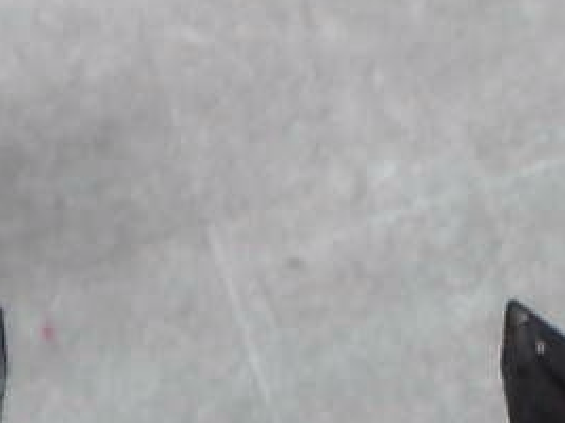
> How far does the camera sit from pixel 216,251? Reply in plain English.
Pixel 216,251 sits about 269 mm away.
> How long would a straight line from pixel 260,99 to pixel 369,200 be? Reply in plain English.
Best guess: 44 mm.
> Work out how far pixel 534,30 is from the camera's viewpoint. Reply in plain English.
Its depth is about 313 mm.
